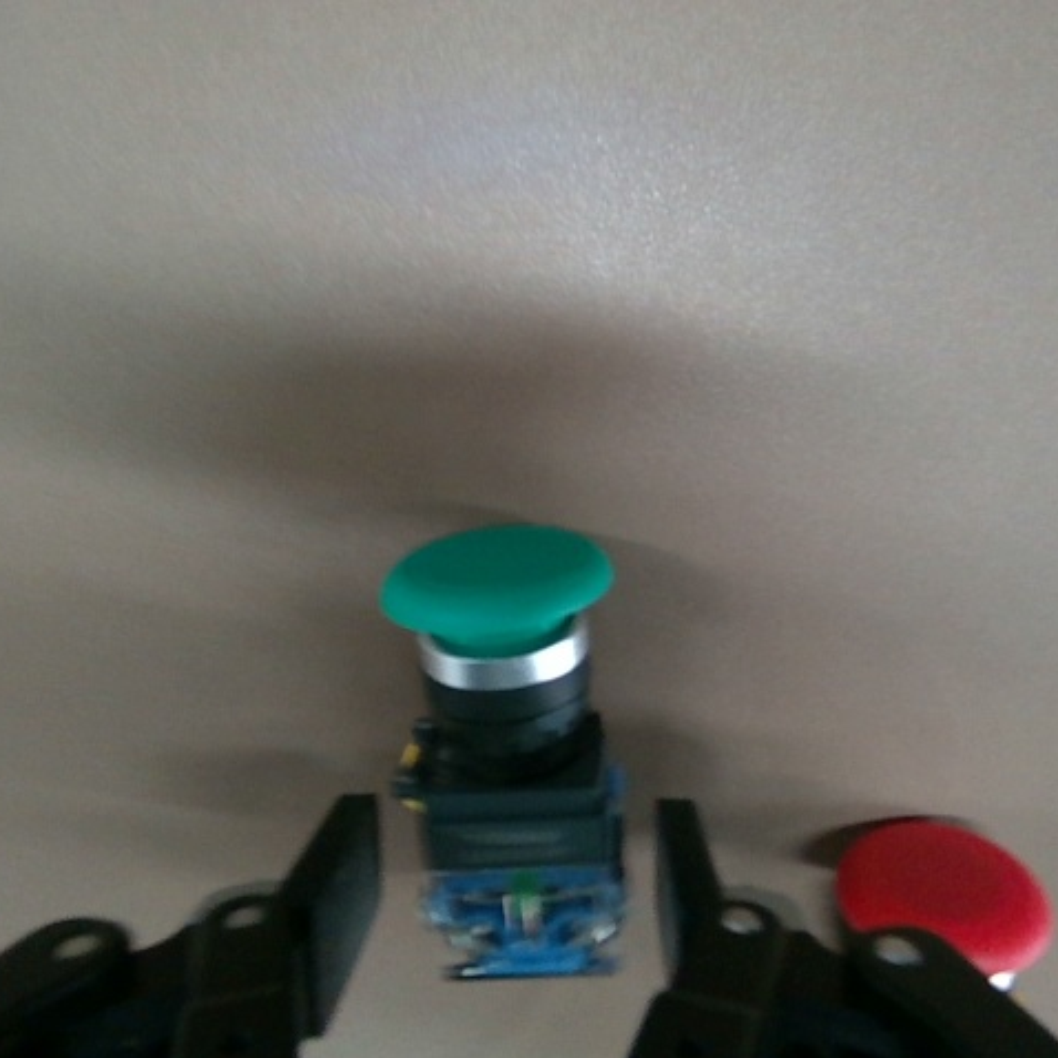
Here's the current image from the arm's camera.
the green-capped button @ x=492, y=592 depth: 14 centimeters
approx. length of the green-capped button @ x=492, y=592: 4 centimeters
